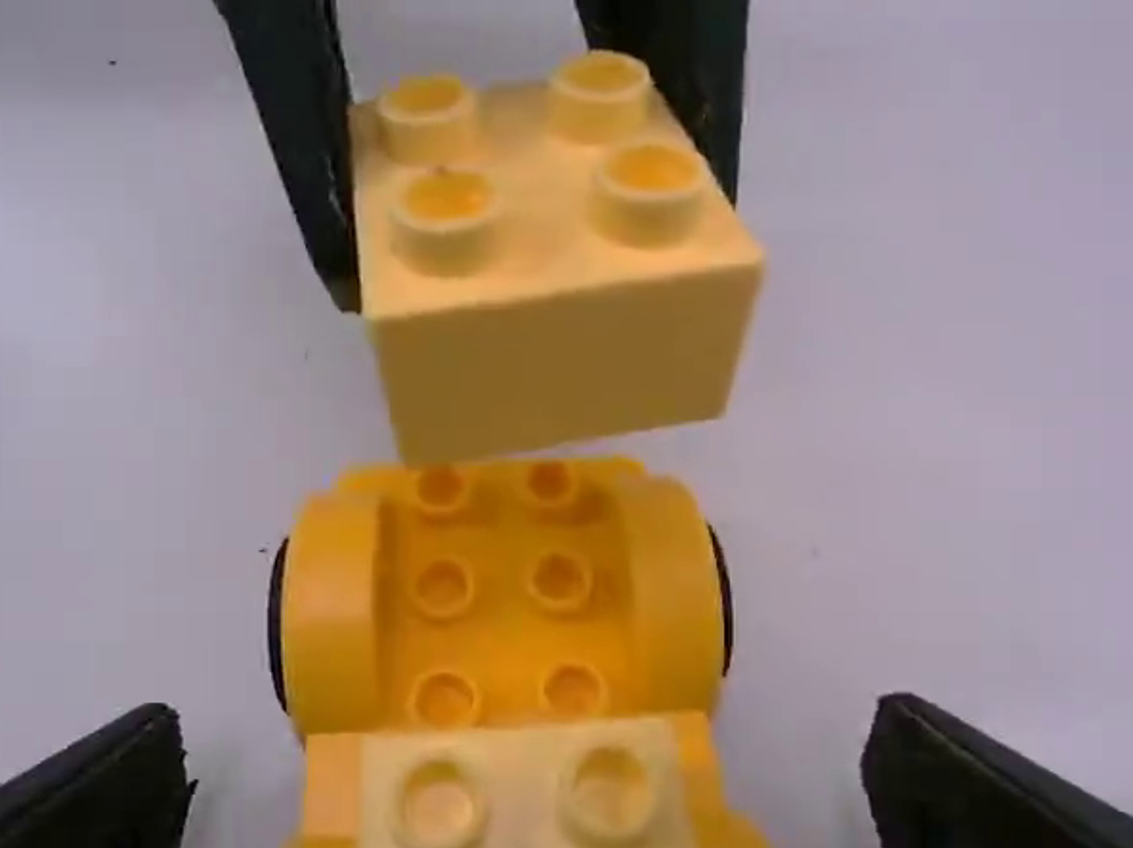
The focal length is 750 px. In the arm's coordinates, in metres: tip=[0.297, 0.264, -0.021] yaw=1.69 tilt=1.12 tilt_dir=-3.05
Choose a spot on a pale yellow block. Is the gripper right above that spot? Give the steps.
Pale yellow block: pixel (545, 820)
Going straight down, the gripper lands at: (529, 741)
Gap right in the picture ≈ 0.000 m
Gap up in the picture ≈ -0.014 m
Picture right, in the arm's axes = (cos(yaw), sin(yaw)) = (cos(1.69), sin(1.69)) = (-0.119, 0.993)
Picture up, in the arm's axes = (-sin(yaw), cos(yaw)) = (-0.993, -0.119)
Move = gap right × picture right + gap up × picture up = 0.000 × (-0.119, 0.993) + (-0.014) × (-0.993, -0.119) = (0.014, 0.002) m
New position = tip + move = (0.297, 0.264) + (0.014, 0.002) = (0.311, 0.266) m
Length of the move = √(0.014² + 0.002²) = 0.014 m
Lined up (within 0.02 m)? 0.014 < 0.02, so yes
